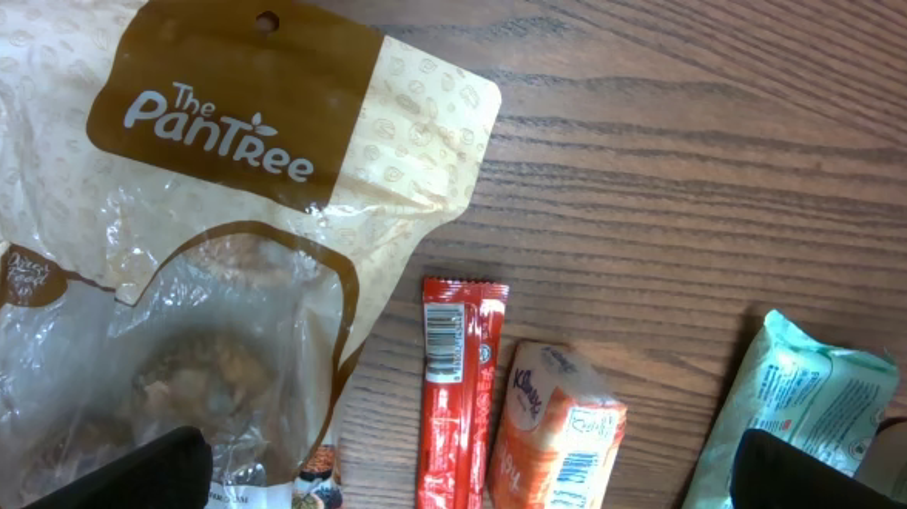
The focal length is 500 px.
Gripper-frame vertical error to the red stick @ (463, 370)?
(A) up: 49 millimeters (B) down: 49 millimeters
(B) down: 49 millimeters
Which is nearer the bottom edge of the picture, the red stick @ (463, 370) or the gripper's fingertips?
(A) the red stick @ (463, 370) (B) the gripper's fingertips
(B) the gripper's fingertips
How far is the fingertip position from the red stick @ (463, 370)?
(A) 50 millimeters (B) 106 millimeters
(B) 106 millimeters
